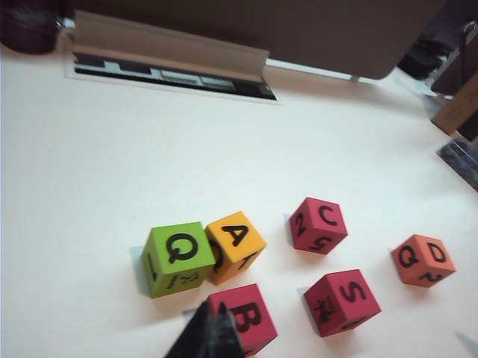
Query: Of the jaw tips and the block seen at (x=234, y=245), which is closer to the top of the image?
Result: the block seen at (x=234, y=245)
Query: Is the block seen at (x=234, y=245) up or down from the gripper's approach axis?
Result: down
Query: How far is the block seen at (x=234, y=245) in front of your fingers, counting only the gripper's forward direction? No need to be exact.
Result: about 21 cm
